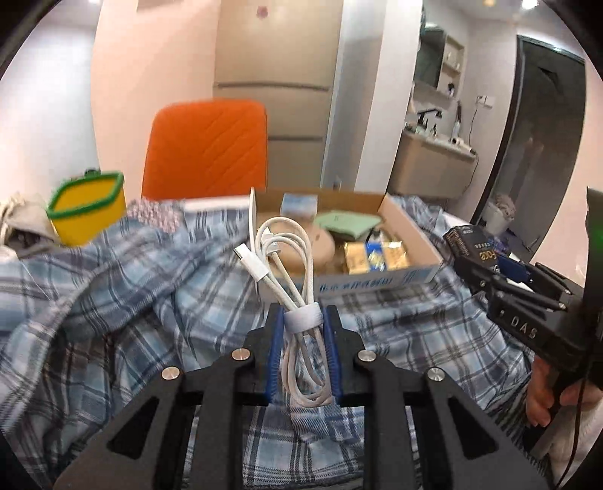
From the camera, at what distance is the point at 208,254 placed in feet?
0.94

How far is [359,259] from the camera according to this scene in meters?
0.28

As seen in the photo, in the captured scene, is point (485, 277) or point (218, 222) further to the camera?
point (218, 222)

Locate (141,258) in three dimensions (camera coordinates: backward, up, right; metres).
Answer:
(-0.218, -0.007, -0.179)

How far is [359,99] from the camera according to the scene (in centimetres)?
107.3

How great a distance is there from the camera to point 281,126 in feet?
2.94

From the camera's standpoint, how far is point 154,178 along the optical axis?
541mm

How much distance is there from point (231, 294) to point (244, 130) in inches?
17.34

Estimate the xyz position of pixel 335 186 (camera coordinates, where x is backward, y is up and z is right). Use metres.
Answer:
(-1.522, 0.443, 0.237)

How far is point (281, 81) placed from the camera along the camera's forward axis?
76.4cm

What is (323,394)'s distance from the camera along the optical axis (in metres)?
0.11

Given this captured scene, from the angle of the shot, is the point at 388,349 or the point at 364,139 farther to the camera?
the point at 364,139

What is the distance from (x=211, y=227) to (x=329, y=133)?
145.7 centimetres

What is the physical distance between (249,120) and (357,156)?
0.86m

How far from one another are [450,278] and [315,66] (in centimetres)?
94.9

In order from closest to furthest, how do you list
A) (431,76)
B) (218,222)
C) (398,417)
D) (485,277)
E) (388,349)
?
(398,417) → (485,277) → (388,349) → (218,222) → (431,76)

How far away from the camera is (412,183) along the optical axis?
4.442 feet
